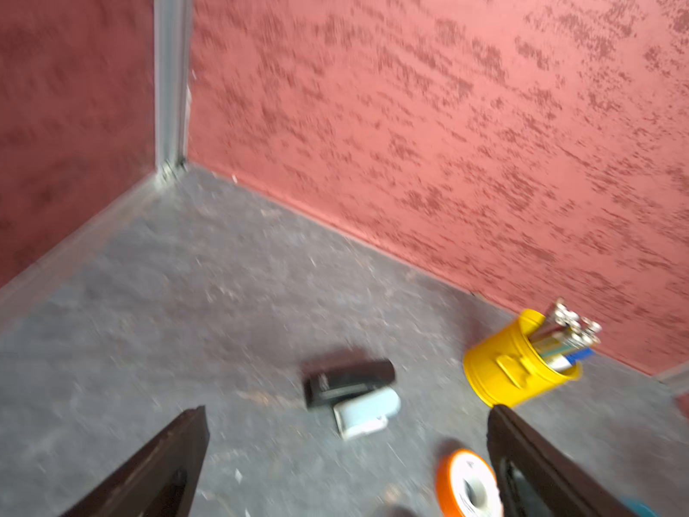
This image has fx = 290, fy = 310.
Which has the larger depth value, the spot at x=566, y=242 or the spot at x=201, y=19? Reply in plain English.
Answer:
The farther one is the spot at x=566, y=242.
Are the camera and the spot at x=621, y=446 more than 1000 mm apart?
Answer:
no
what is distance of the spot at x=378, y=102 to the camera
Reply in plain English.
Answer:
Around 426 mm.
Give me the depth of the spot at x=675, y=329. Reply in plain English.
Answer:
Depth: 623 mm.
What's the depth to the spot at x=491, y=260? Reply in plain English.
Answer:
It's roughly 577 mm from the lens.
depth from camera for the spot at x=129, y=350
Reply in plain English.
Answer:
The depth is 284 mm.
For the log: distance between the spot at x=675, y=329 and the spot at x=566, y=242? Reply in plain English.
Answer:
I get 365 mm.
I'm wondering how far the spot at x=621, y=446 is from the spot at x=378, y=102. Reply in plain English.
Answer:
Close to 663 mm.
